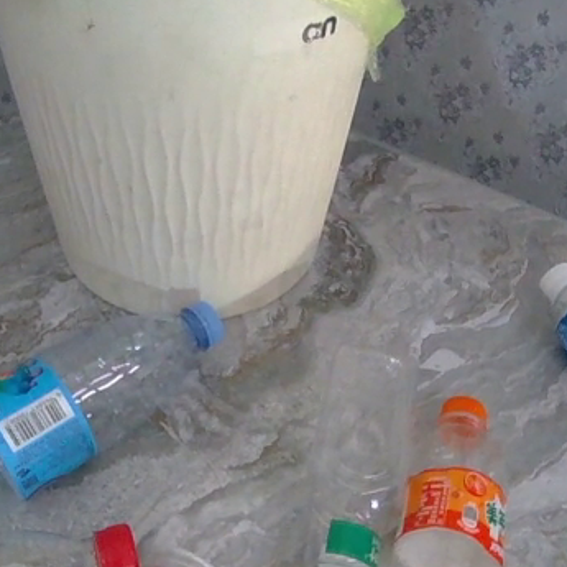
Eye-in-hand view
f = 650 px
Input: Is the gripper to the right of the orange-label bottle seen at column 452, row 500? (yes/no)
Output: No.
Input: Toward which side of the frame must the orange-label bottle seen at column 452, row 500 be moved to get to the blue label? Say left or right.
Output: Left.
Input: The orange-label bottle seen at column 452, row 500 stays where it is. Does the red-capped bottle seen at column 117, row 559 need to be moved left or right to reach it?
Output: Right.
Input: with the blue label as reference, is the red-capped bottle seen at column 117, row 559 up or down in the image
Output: Down.
